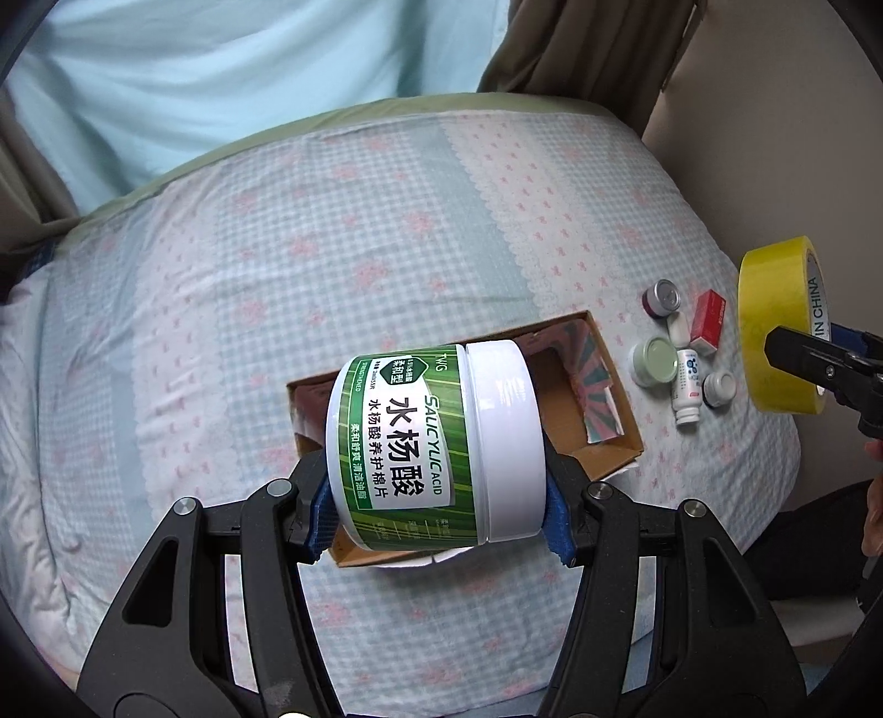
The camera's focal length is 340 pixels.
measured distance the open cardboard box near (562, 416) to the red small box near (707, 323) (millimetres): 304
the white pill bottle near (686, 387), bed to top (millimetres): 39
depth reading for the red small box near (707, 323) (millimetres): 420
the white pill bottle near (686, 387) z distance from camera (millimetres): 383
